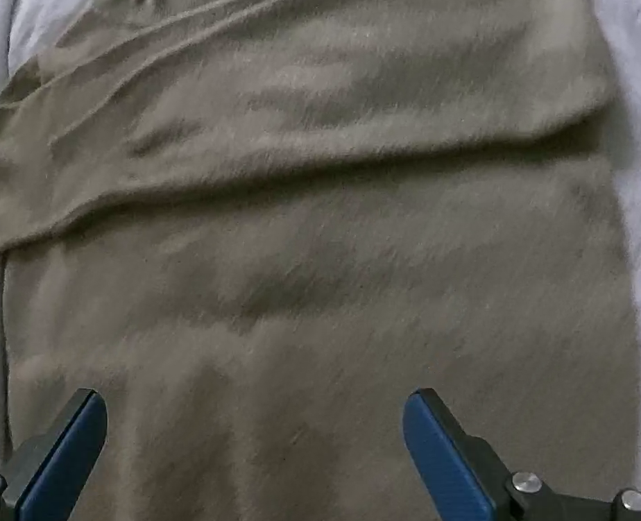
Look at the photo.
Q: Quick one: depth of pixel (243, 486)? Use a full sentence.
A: The depth of pixel (243, 486) is 7.6 in.
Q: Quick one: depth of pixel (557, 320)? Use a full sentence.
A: The depth of pixel (557, 320) is 6.9 in.
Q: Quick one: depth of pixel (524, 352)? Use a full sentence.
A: The depth of pixel (524, 352) is 6.9 in.
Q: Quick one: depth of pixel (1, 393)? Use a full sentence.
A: The depth of pixel (1, 393) is 10.7 in.
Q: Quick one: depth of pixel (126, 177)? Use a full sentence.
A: The depth of pixel (126, 177) is 9.6 in.
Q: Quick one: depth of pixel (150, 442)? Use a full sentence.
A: The depth of pixel (150, 442) is 8.2 in.
